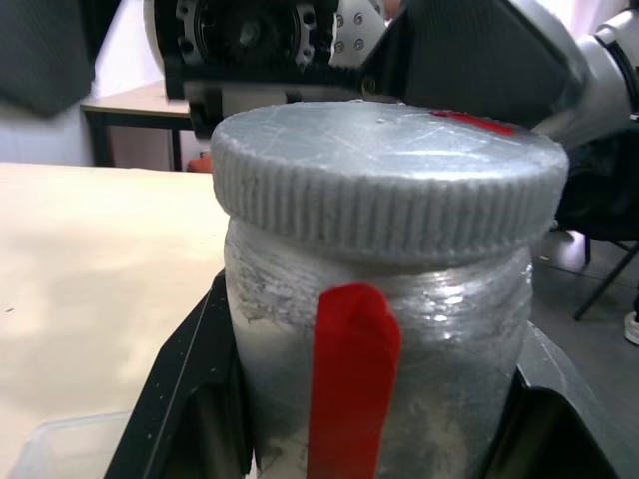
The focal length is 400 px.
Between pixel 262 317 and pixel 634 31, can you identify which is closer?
pixel 262 317

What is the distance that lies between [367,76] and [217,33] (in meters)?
0.048

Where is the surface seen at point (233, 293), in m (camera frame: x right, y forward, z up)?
(-0.014, 0.062, -0.008)

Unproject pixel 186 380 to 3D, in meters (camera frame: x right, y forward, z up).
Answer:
(-0.020, 0.059, -0.021)

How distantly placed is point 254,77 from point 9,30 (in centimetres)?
6.4

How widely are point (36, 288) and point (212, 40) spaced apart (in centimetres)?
33.8

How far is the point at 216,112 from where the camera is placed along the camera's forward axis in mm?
130

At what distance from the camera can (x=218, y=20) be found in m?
0.116

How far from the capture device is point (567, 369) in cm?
6.2

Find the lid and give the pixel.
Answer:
[387, 170]

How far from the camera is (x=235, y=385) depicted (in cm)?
6.2

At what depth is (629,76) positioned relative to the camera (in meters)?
0.219

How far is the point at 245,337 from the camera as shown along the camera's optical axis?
61mm

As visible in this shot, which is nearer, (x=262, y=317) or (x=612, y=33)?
(x=262, y=317)

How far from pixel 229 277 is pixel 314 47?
0.090 m

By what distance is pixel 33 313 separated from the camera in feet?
1.051

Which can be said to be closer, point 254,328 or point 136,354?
point 254,328

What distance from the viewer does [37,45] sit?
0.236 feet
